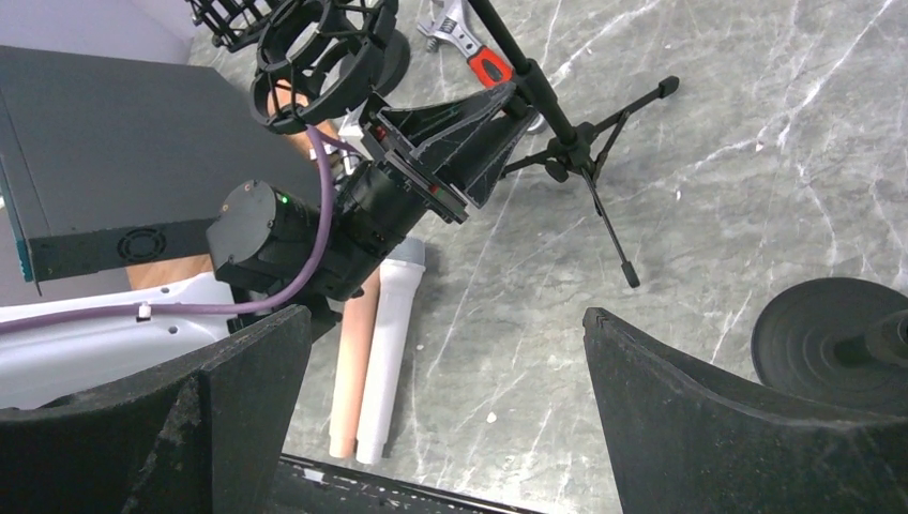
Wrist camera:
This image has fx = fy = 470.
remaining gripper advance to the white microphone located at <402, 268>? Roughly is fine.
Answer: It's 8 in.
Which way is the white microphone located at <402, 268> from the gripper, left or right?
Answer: The white microphone located at <402, 268>? left.
